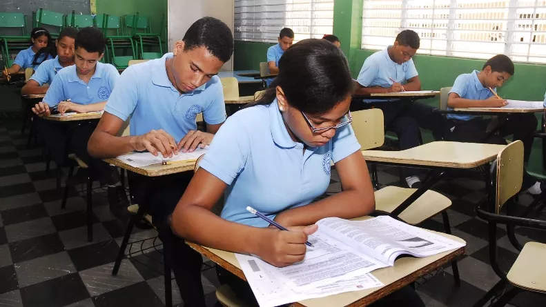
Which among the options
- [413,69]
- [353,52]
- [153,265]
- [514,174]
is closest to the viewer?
[514,174]

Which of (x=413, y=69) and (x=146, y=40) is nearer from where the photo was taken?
(x=413, y=69)

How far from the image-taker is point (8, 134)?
5383 mm

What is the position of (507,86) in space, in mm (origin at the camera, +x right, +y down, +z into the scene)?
(2115, -603, 3852)

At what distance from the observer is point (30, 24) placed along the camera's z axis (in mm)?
6758

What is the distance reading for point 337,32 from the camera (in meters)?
5.32

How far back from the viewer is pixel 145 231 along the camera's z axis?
2713 mm

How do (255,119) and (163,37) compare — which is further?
(163,37)

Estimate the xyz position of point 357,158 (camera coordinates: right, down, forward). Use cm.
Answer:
(26, 1, 130)

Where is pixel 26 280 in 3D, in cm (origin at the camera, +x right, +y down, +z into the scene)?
(-124, 64, 214)

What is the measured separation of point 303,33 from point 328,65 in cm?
541

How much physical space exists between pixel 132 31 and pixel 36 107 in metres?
5.75

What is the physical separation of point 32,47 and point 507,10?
17.3 ft

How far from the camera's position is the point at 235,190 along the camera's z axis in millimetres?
1181

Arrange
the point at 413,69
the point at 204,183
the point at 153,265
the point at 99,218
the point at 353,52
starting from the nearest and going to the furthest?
the point at 204,183
the point at 153,265
the point at 99,218
the point at 413,69
the point at 353,52

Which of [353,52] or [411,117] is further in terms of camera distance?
[353,52]

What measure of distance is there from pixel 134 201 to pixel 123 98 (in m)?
0.47

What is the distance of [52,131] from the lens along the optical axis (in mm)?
2906

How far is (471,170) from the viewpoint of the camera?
2.93m

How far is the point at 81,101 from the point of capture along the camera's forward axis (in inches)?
121

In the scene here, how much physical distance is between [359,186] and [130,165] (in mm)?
877

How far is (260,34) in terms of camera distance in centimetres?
719

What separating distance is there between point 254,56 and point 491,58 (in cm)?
440
